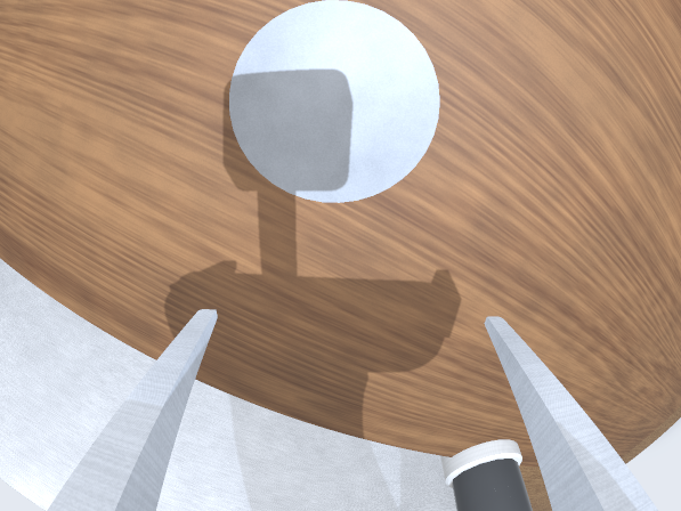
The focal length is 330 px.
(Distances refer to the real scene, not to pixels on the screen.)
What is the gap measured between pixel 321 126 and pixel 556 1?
0.142m

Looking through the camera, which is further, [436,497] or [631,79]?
[436,497]

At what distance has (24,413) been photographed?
0.895ft

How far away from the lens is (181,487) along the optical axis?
0.348 meters

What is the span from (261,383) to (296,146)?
0.172m

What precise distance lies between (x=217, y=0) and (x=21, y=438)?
1.829 ft

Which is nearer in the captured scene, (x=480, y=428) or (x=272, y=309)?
(x=272, y=309)

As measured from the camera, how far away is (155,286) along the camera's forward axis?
0.611ft

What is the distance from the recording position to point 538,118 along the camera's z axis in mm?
134

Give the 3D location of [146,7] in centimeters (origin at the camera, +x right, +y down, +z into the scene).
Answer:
(-9.6, -12.5, 10.9)

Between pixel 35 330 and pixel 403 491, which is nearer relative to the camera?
pixel 35 330

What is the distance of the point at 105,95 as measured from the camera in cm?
12.9

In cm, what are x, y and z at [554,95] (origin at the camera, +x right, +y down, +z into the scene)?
(11.0, -8.2, 12.8)

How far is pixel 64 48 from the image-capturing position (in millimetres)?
112

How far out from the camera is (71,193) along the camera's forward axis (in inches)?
6.10

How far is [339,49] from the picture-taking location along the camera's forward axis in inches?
4.78

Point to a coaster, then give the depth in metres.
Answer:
(334, 100), 0.133 metres

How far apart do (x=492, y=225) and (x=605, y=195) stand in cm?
8.3
